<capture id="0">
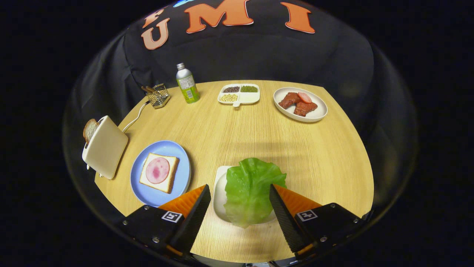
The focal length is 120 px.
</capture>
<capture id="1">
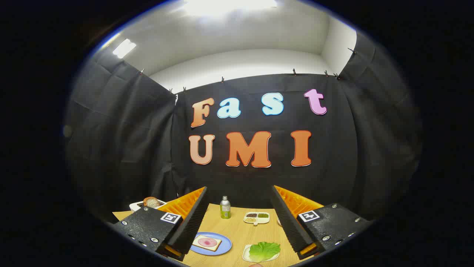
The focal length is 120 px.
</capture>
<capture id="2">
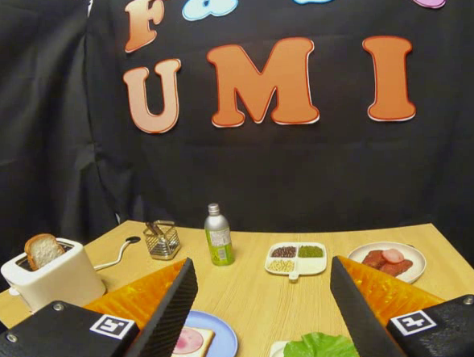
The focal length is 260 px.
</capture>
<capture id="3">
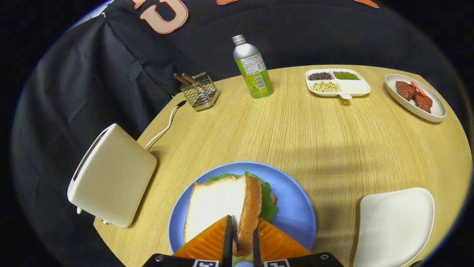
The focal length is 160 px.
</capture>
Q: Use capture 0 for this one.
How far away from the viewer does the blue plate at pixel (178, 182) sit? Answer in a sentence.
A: It's 241 mm away.
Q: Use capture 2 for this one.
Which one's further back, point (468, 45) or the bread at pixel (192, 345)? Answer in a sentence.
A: The farther one is point (468, 45).
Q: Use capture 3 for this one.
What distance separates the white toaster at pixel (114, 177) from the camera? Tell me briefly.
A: Looks like 240 mm.
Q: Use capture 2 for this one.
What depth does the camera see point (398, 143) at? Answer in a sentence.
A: That's 725 mm.
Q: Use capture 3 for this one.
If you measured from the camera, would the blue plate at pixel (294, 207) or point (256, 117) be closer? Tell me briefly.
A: Closer: the blue plate at pixel (294, 207)
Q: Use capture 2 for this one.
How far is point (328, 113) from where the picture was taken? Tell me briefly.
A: Depth: 779 mm.
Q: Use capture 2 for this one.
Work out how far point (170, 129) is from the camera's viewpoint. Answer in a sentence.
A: That's 1014 mm.
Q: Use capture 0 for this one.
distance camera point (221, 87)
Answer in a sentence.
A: It's about 541 mm away.
